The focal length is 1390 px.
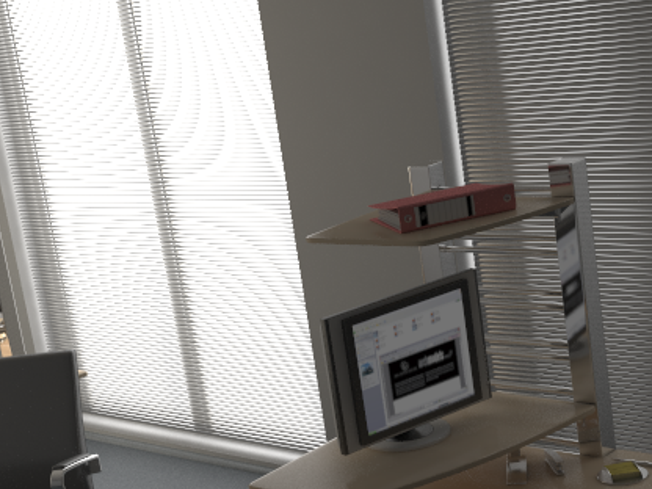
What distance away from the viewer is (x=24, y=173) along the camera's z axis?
22.8 feet

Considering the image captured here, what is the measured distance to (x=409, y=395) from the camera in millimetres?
3755

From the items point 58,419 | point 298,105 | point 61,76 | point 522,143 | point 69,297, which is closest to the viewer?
point 58,419

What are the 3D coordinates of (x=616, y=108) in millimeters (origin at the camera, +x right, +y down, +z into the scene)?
(943, -440, 4710)

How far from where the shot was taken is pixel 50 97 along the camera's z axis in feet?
21.8

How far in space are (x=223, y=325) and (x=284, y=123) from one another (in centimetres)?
111

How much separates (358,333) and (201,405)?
9.82 ft

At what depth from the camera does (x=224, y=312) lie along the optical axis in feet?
20.4

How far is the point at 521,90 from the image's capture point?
4923 mm

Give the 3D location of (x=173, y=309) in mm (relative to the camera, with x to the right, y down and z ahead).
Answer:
(-717, 305, 6484)

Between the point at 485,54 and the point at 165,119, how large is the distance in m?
1.72

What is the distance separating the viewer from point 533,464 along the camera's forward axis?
3.96 meters

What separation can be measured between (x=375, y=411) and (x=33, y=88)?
3.80 metres

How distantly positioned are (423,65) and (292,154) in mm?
772

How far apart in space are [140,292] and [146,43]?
1.21 meters

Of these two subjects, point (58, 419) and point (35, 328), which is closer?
point (58, 419)

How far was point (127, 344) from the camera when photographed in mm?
6776

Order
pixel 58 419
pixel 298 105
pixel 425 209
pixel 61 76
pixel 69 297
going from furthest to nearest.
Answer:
pixel 69 297, pixel 61 76, pixel 298 105, pixel 58 419, pixel 425 209

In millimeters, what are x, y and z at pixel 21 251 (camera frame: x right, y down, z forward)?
(-1580, 34, 7108)

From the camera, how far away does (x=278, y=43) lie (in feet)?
18.1

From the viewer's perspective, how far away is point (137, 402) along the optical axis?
6.83 metres

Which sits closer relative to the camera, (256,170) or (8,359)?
(8,359)

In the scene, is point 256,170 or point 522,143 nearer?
point 522,143
